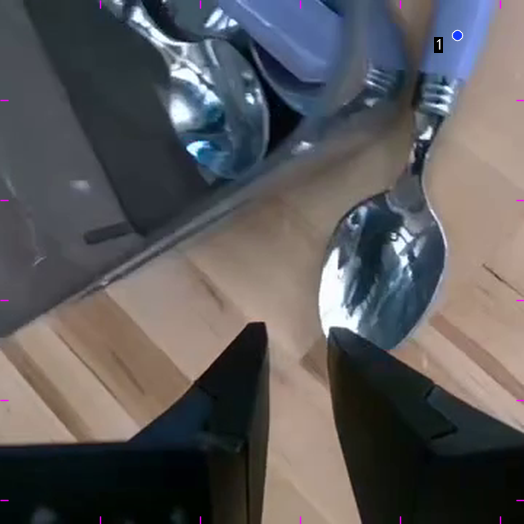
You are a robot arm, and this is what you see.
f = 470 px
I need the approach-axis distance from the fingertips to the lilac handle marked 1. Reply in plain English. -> The forward distance from the fingertips along the gripper's axis to the lilac handle marked 1 is 3.0 centimetres.
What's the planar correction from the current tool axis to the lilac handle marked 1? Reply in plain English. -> The horizontal and vertical correction to target the lilac handle marked 1 is 3.6 centimetres right and 6.7 centimetres up.
